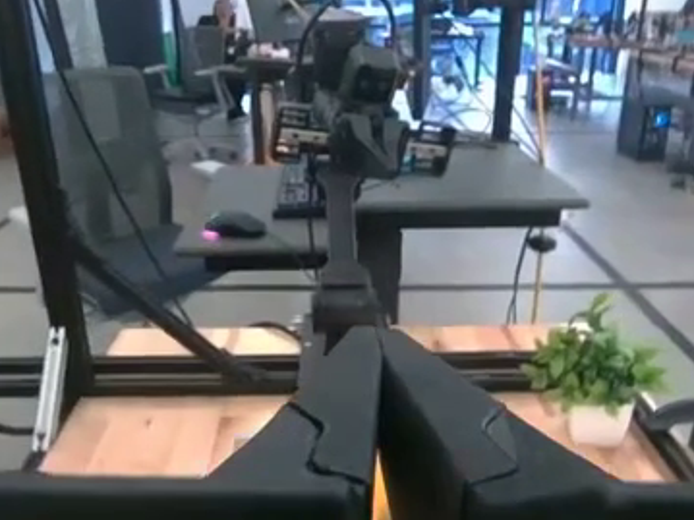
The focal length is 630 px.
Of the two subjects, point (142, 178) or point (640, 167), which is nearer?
point (142, 178)

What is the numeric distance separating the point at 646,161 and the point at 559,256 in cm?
209.3

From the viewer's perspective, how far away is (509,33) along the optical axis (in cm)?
140.8

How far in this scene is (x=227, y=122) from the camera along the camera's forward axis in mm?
4840

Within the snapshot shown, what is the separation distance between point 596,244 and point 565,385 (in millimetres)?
2993

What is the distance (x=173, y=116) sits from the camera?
4.96m

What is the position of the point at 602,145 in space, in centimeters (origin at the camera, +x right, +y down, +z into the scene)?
(218.5, -98.1, 542.9)

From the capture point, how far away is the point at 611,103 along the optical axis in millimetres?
5621

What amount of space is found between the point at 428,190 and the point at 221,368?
1.846 ft

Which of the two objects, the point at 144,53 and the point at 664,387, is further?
the point at 144,53

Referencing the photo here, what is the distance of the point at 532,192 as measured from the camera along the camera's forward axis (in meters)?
1.21

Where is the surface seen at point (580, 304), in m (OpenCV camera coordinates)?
(1.041, 0.198, 2.841)

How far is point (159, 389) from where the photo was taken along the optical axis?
33.28 inches

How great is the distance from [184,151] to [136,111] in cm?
195.4

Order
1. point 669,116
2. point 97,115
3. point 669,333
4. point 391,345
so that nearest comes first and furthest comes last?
point 391,345 < point 97,115 < point 669,333 < point 669,116

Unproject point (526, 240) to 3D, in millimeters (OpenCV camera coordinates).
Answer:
(406, -44, 1437)

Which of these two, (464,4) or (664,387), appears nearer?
(664,387)

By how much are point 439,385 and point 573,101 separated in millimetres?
5973

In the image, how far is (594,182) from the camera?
14.670ft

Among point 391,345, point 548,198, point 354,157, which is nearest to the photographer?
point 391,345

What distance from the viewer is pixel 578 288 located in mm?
2982

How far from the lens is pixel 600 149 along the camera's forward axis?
5291 mm

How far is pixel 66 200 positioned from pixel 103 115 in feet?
4.82
